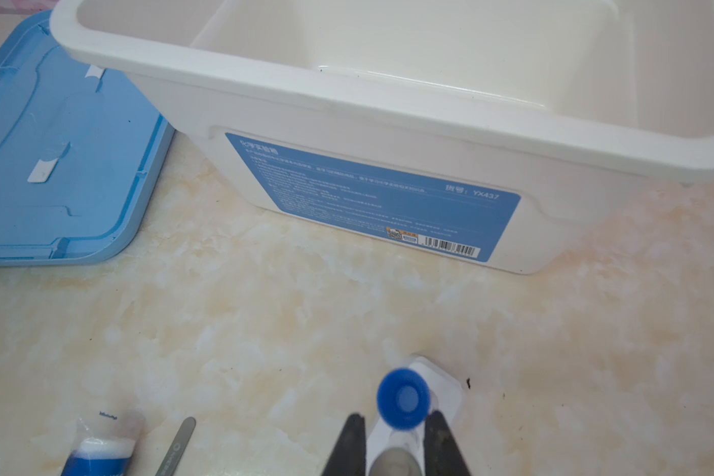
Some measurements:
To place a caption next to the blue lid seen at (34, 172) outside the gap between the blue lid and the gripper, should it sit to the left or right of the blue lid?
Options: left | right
left
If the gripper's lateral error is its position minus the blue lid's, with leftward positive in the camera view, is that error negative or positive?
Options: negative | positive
negative
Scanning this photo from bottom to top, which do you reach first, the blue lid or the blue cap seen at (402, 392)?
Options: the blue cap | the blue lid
the blue cap
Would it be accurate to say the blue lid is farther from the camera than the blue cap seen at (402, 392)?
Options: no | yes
yes
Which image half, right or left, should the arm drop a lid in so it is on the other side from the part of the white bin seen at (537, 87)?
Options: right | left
left
